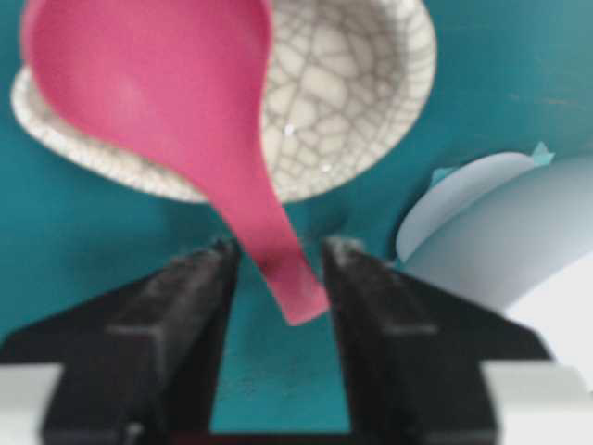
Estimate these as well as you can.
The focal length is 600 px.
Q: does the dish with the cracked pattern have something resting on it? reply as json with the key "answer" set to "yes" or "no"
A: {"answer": "yes"}
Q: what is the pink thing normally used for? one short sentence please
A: it's a spoon, used for scooping up and eating food like soup.
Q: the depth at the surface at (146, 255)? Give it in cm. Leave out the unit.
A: 19.5
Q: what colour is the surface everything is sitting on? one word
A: teal
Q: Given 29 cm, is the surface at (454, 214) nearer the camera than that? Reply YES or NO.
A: YES
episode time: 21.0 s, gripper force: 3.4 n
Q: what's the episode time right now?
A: 21.0 s
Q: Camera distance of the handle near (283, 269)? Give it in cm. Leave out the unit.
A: 17.4
